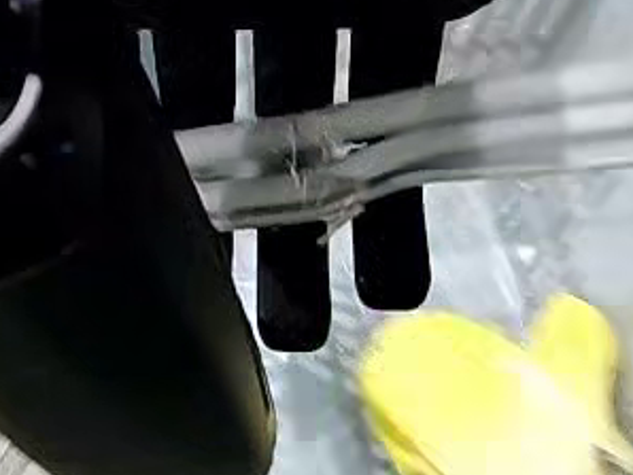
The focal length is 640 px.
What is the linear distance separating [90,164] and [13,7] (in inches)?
0.54

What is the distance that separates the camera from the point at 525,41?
36.8cm

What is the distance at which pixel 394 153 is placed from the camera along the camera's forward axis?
0.323 ft

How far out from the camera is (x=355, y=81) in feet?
0.373

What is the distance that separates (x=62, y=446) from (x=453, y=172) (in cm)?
6.8

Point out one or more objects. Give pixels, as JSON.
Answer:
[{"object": "basket handle", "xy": [570, 121]}]

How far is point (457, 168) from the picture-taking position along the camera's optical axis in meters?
0.101

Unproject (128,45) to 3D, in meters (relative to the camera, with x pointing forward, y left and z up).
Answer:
(0.061, 0.019, 0.019)

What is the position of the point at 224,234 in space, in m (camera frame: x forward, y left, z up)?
(0.110, 0.016, 0.001)

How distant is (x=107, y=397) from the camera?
0.219ft

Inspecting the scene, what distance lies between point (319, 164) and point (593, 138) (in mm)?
40

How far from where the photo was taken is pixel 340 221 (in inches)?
4.23

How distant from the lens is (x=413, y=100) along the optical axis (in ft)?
0.317

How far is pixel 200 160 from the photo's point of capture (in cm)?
9.8
